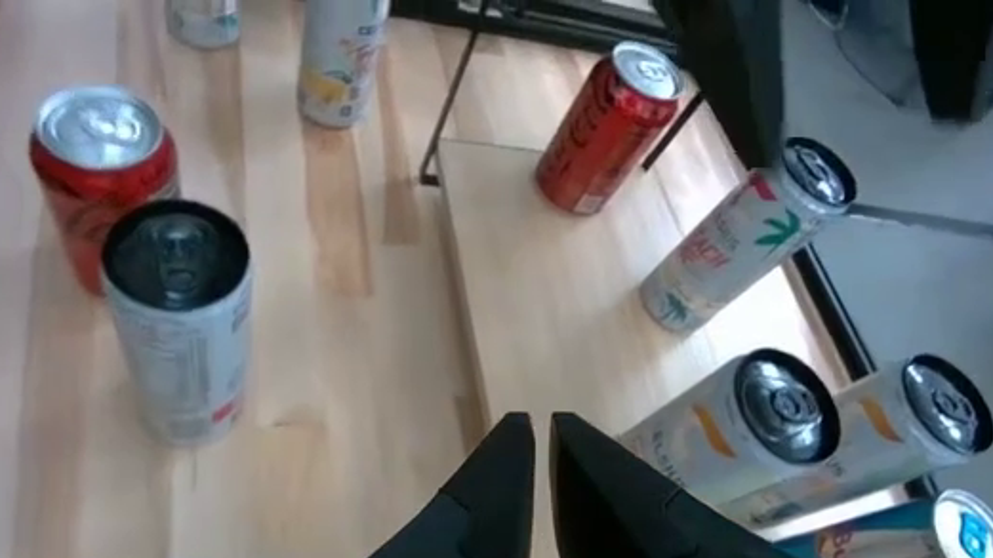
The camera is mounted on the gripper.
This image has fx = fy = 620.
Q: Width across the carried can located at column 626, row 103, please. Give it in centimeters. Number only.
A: 6.0
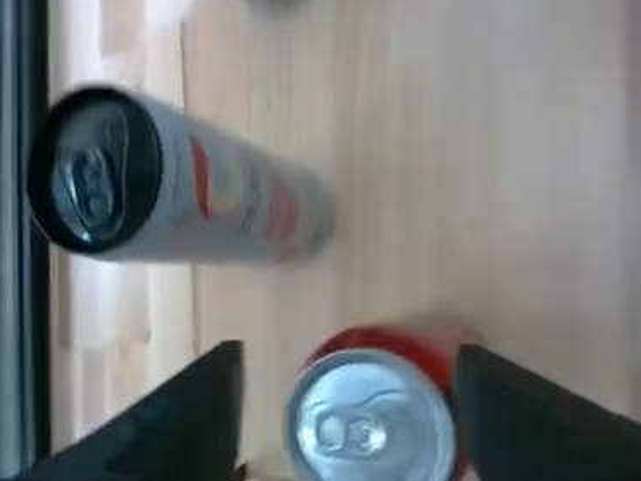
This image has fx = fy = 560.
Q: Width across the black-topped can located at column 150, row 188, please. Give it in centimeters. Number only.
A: 4.9
